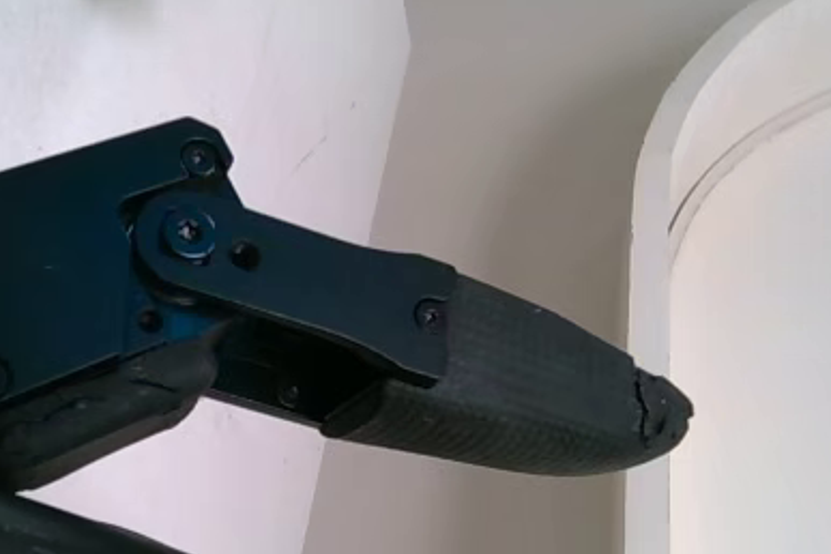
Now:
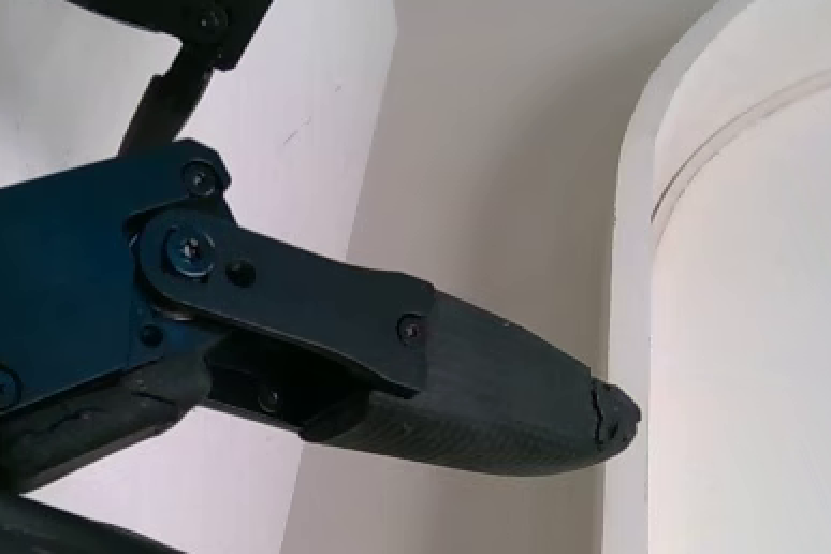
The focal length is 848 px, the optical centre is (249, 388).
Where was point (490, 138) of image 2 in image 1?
[503, 154]
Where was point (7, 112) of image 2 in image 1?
[28, 135]
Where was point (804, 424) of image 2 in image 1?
[827, 441]
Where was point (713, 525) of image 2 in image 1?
[736, 544]
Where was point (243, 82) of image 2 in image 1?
[259, 101]
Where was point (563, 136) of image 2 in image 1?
[577, 152]
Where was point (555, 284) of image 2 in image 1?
[571, 301]
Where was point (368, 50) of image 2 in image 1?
[380, 67]
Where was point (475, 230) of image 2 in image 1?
[489, 247]
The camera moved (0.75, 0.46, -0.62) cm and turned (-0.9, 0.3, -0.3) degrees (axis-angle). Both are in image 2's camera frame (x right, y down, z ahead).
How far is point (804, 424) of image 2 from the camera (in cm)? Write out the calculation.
Match in image 1: (827, 441)
Lens distortion: small
With the camera's turn undone = (827, 441) rotated by (0.9, -0.3, 0.3) degrees = (820, 430)
Disparity in x = 820 - 804 = 16 px
Pixels from centre = 820 - 249 = 571 px
Depth = (focal length * move right - pixels from centre * move ahead) / disparity = (848 * 0.75 - 571 * (-0.62)) / 16 = (636 - (-354.02)) / 16 = 990.02 / 16 = 61.9 cm
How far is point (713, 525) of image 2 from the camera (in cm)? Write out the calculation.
Match in image 1: (736, 544)
Lens distortion: small
With the camera's turn undone = (736, 544) rotated by (0.9, -0.3, 0.3) degrees = (728, 532)
Disparity in x = 728 - 713 = 15 px
Pixels from centre = 728 - 249 = 479 px
Depth = (focal length * move right - pixels from centre * move ahead) / disparity = (848 * 0.75 - 479 * (-0.62)) / 15 = (636 - (-296.98)) / 15 = 932.98 / 15 = 62.2 cm
